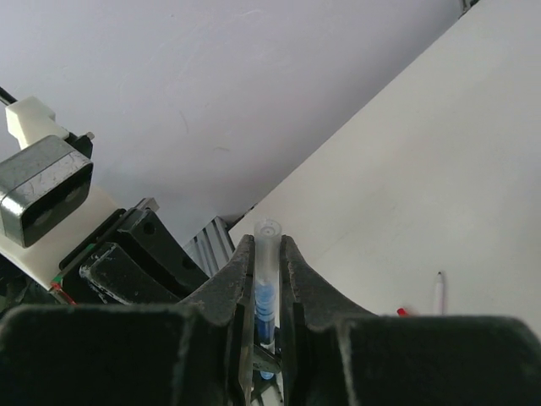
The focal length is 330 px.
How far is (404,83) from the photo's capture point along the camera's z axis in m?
0.645

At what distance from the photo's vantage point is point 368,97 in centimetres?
74.8

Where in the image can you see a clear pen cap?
(267, 233)

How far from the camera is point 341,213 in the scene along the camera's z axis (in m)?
0.551

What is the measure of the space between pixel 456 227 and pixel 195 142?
0.488 m

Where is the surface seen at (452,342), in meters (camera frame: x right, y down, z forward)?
(0.018, 0.014, 0.032)

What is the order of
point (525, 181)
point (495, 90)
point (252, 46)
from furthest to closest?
point (252, 46)
point (495, 90)
point (525, 181)

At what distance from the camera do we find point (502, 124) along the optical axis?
18.31 inches

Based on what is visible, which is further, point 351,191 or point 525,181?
point 351,191

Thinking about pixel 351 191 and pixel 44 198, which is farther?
pixel 351 191

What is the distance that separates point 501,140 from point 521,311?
0.781ft

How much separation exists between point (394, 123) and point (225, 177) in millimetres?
363

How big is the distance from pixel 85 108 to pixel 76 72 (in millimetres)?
60

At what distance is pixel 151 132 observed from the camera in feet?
2.063

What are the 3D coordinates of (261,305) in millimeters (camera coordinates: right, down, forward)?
(-6, 51, 163)

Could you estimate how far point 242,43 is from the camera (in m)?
0.603

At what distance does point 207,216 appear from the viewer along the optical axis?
76.8 cm

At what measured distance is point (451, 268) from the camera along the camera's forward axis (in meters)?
0.396
